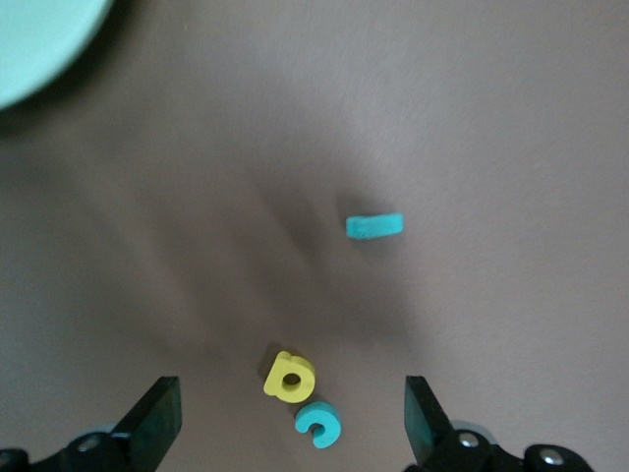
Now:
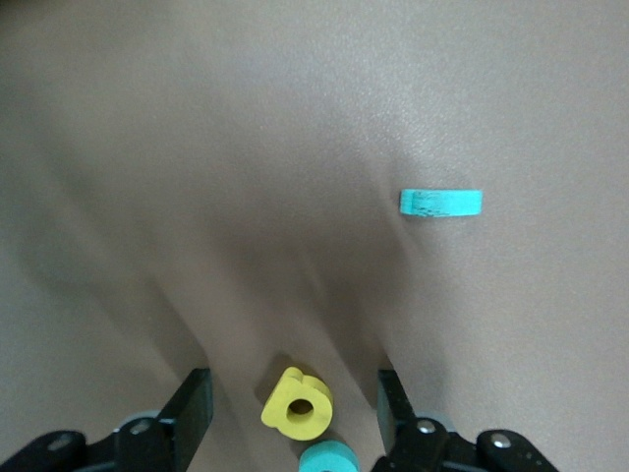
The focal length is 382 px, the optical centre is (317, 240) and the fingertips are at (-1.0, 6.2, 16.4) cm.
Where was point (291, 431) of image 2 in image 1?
[286, 397]
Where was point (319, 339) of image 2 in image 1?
[300, 329]
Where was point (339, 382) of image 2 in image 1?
[319, 357]
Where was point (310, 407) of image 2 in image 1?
[298, 378]
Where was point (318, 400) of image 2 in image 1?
[304, 373]
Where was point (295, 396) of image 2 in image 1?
[286, 372]
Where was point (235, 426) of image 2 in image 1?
[244, 396]
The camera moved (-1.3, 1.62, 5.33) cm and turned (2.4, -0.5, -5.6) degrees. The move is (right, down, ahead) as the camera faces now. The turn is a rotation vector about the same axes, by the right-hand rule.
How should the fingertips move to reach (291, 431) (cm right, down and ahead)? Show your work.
In image 1: (286, 397)
Lens distortion: small
Corrected for the turn = (286, 397) rotated by (-2.4, 0.5, 5.6) degrees = (273, 412)
Shift in y = 412 - 431 = -19 px
Pixels from centre = 412 - 240 = 172 px
Depth = (focal length * move down - pixels from centre * move ahead) / shift = (382 * 1.62 - 172 * 5.33) / (-19) = (618.84 - 916.76) / (-19) = -297.92 / (-19) = 15.7 cm
Right of the camera = (x - centre x) * depth / focal length = (291 - 317) * 15.7 / 382 = -1.1 cm
Down from the camera = (y - centre y) * depth / focal length = (431 - 240) * 15.7 / 382 = 7.8 cm
Offset = (right, down, depth) - fingertips = (-1.1, 7.8, 15.7) - (-1.0, 6.2, 16.4) = (-0.1, 1.6, -0.7) cm
Is that point where the fingertips would close? maybe
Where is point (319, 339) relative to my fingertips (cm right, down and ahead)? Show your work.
In image 1: (300, 329)
Lens distortion: small
Corrected for the turn = (300, 329) rotated by (-2.4, 0.5, 5.6) degrees = (294, 344)
Shift in x = 294 - 319 = -25 px
Pixels from centre = 294 - 317 = -23 px
Depth = (focal length * move right - pixels from centre * move ahead) / shift = (382 * (-1.3) - (-23) * 5.33) / (-25) = (-496.6 - (-122.59)) / (-25) = -374.01 / (-25) = 15.0 cm
Right of the camera = (x - centre x) * depth / focal length = (319 - 317) * 15.0 / 382 = 0.1 cm
Down from the camera = (y - centre y) * depth / focal length = (339 - 240) * 15.0 / 382 = 3.9 cm
Offset = (right, down, depth) - fingertips = (0.1, 3.9, 15.0) - (-1.0, 6.2, 16.4) = (1.1, -2.3, -1.4) cm
Is that point where the fingertips would close? no
